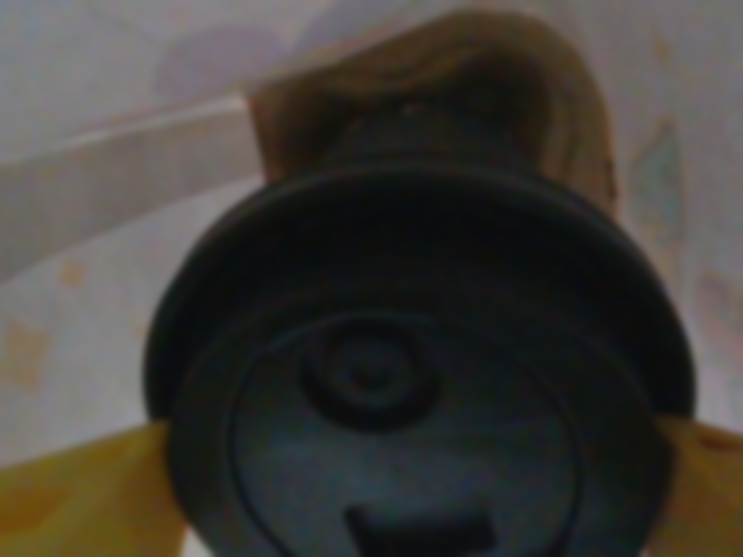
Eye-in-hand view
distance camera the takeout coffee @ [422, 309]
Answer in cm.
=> ~6.7 cm
